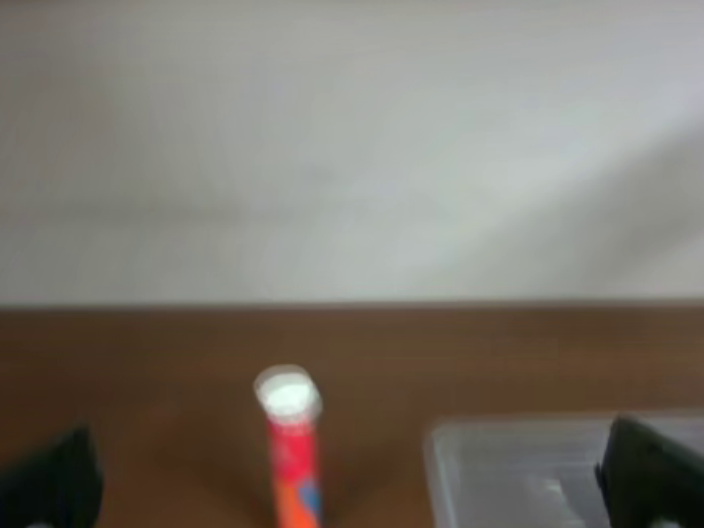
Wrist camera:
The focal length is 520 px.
Input: Is the distance from the camera to point <234, 413> smaller than the distance from the camera to point <382, 222>?
Output: yes
Input: Quick check: how far is point <234, 413> from point <164, 100>?
Output: roughly 35 cm
Input: What's the 3D distance point <121, 517> to point <497, 177>?
Output: Just about 51 cm.
